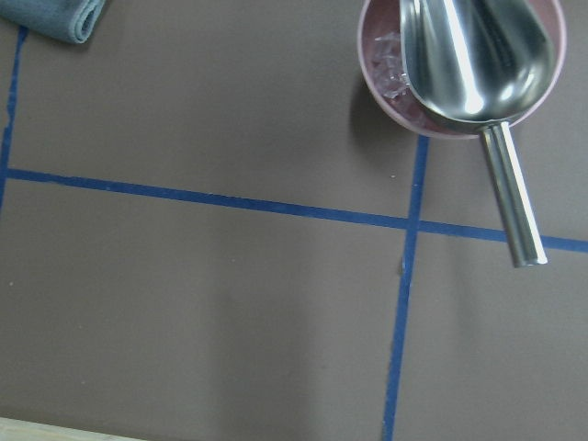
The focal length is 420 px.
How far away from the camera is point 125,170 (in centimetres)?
40.6

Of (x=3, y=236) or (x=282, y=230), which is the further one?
(x=3, y=236)

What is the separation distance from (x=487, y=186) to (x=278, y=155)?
18.8 cm

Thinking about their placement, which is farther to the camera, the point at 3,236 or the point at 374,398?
the point at 3,236

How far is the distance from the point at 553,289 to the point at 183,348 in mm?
334

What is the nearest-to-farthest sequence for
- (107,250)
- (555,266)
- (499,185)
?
(499,185) < (555,266) < (107,250)

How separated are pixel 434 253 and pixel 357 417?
0.529 feet

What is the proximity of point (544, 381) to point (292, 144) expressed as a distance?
302 mm

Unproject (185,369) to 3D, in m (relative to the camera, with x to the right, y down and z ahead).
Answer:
(-0.102, 0.140, 0.395)

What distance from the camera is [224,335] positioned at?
0.392 metres

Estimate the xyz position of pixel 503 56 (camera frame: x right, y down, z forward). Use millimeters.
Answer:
(144, -113, 294)

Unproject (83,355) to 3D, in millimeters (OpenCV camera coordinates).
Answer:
(-203, 130, 406)

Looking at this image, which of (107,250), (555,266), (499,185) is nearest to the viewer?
(499,185)

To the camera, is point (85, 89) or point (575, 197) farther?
point (85, 89)

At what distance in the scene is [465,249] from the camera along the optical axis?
374mm

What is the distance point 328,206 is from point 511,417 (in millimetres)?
242

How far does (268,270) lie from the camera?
39.0 cm

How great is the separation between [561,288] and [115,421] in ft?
1.386

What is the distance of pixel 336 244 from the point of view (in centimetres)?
38.5

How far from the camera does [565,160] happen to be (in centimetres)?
36.9

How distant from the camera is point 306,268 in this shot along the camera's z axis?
38.7 centimetres

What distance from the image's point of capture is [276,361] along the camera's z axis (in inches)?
15.23

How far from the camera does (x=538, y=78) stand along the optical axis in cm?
29.0
